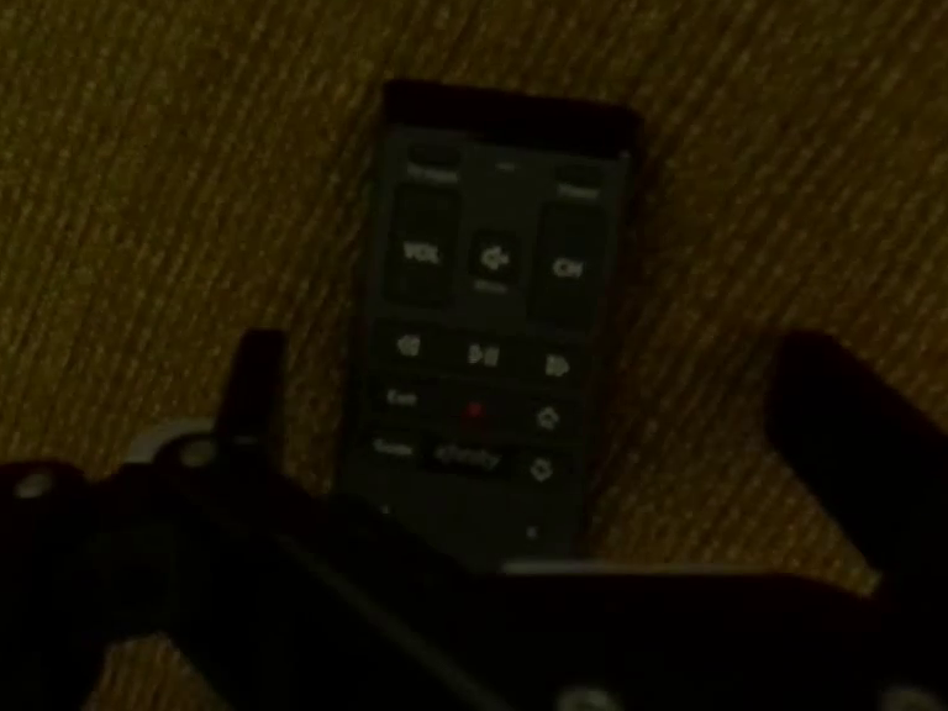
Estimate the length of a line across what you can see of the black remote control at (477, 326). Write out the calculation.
Real span ≈ 4.4 cm
Edges: (356, 311), (615, 343)
Span in pixels = √((615 - 356)² + (343 - 311)²) = 261 px
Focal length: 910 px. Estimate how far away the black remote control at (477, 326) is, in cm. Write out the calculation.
Depth = focal length × real span / span in pixels = 910 × 4.4 / 261 = 15.3 cm
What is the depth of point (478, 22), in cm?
15.9
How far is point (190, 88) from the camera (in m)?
0.17
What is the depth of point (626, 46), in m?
0.15
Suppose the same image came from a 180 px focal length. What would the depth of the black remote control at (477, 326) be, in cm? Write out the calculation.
Depth = focal length × real span / span in pixels = 180 × 4.4 / 261 = 3.0 cm
